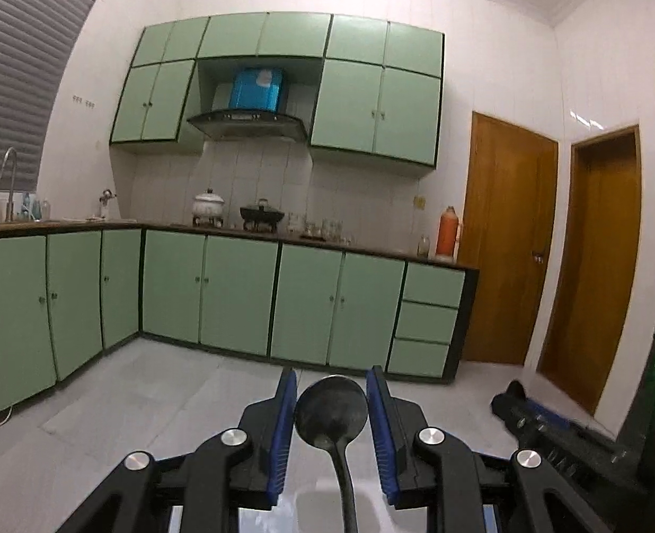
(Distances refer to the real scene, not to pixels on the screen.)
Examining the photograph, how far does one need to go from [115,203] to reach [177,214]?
53.4 cm

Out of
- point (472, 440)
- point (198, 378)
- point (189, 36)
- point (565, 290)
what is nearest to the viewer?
point (472, 440)

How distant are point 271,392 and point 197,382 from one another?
40.1 centimetres

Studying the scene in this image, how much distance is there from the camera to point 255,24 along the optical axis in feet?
5.845

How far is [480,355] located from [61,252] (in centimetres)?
292.8

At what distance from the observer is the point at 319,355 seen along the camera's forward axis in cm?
191.0

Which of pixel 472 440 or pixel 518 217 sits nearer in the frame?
pixel 472 440

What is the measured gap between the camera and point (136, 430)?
102.3 cm

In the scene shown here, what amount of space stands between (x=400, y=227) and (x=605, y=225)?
5.584ft

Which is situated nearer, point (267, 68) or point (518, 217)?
point (267, 68)

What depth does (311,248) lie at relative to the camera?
72.43 inches

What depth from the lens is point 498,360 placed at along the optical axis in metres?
2.428

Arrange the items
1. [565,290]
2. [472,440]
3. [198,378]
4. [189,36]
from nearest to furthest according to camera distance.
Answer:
[472,440] < [198,378] < [189,36] < [565,290]

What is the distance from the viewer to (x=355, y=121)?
1845 mm

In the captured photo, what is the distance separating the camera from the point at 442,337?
73.24 inches

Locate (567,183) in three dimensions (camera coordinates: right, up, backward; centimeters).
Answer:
(202.8, 75.0, -215.2)

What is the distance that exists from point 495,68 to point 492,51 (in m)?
0.197

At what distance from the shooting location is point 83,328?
4.298 ft

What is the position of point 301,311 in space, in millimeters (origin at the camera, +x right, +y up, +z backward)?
(-153, -259, -1884)

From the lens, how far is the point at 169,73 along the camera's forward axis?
1843mm

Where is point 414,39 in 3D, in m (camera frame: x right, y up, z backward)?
(0.574, 1.552, -1.755)

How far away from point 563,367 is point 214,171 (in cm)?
327.2

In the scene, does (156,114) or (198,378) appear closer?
(198,378)
